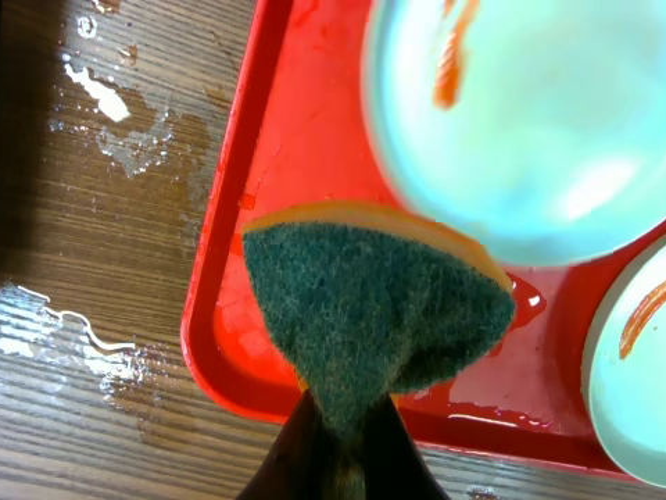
What's the depth to the surface at (93, 379)? (in mm) Tell me briefly.
=> Roughly 236 mm from the viewpoint.
i need the depth for the green sponge at (375, 313)
(in mm) Tell me briefly. Don't guess: give "NOT_FOUND" if it isn't shown.
=> Roughly 81 mm.
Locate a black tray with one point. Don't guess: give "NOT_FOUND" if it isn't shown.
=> NOT_FOUND
